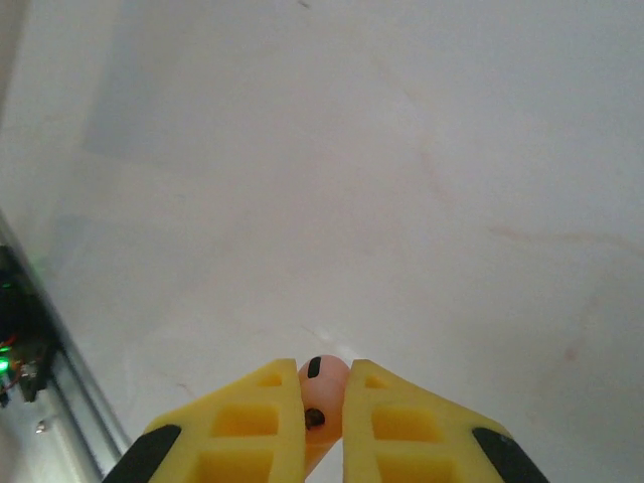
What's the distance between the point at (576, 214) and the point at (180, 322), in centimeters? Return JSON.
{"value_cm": 20.5}
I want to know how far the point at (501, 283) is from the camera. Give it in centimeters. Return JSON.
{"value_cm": 12.8}
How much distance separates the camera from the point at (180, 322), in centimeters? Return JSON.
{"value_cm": 23.3}
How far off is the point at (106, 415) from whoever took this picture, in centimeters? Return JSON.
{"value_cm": 27.9}
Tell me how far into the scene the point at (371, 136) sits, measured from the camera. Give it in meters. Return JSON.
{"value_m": 0.164}
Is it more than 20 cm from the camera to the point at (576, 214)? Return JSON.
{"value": false}
